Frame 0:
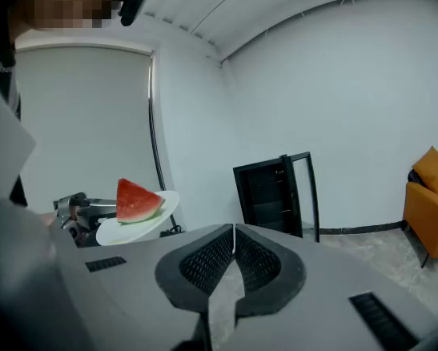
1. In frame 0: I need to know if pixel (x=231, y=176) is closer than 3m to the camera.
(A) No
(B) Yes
(B) Yes
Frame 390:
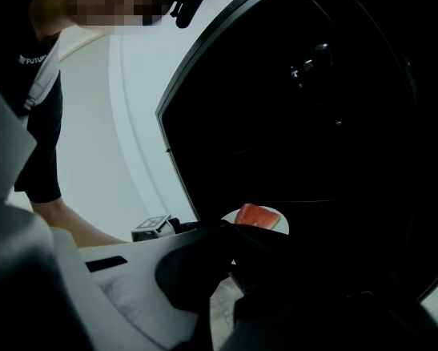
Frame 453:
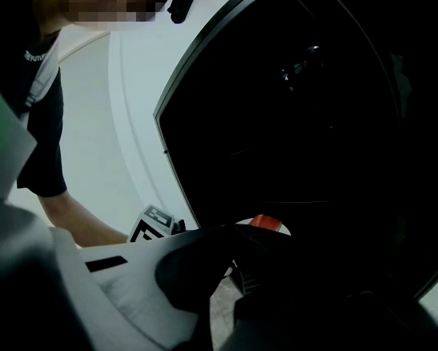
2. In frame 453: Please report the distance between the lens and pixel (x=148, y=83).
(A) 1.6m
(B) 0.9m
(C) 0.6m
(C) 0.6m
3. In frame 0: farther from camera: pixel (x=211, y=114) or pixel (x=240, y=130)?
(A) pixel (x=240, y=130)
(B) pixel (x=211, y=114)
(A) pixel (x=240, y=130)
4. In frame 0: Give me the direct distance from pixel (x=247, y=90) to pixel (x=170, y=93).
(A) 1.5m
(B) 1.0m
(B) 1.0m
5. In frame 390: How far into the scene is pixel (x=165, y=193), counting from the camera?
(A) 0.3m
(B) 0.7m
(B) 0.7m
